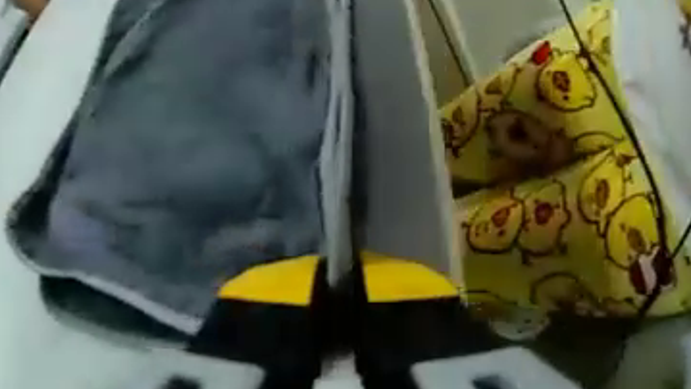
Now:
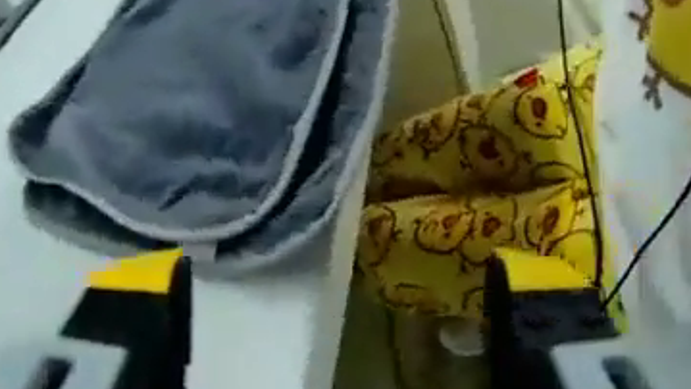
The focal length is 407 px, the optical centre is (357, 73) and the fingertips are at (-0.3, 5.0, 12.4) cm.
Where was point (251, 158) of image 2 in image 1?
[291, 213]
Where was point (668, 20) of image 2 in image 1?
out of view
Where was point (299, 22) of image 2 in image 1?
[294, 40]
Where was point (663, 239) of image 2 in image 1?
out of view
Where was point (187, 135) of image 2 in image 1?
[206, 195]
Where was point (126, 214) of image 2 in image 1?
[161, 305]
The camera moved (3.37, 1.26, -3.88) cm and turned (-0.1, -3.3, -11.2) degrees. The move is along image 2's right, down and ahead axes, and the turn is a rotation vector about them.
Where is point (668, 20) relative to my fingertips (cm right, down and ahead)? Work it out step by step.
In image 1: out of view, so can't triangulate
Depth by eye ≈ 22.9 cm
Right of the camera ≈ 22.7 cm
Down from the camera ≈ -3.9 cm
From the fingertips = (right, down, depth) − fingertips = (22.7, -3.9, 22.9) − (-0.3, 5.0, 12.4) = (23.0, -8.9, 10.5) cm
Is that point where the fingertips would close? no
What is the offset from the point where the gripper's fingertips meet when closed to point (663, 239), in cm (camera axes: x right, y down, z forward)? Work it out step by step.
In image 1: out of view, so can't triangulate
Depth by eye ≈ 22.5 cm
Right of the camera ≈ 23.4 cm
Down from the camera ≈ 12.7 cm
From the fingertips = (right, down, depth) − fingertips = (23.4, 12.7, 22.5) − (-0.3, 5.0, 12.4) = (23.7, 7.7, 10.1) cm
Is that point where the fingertips would close? no
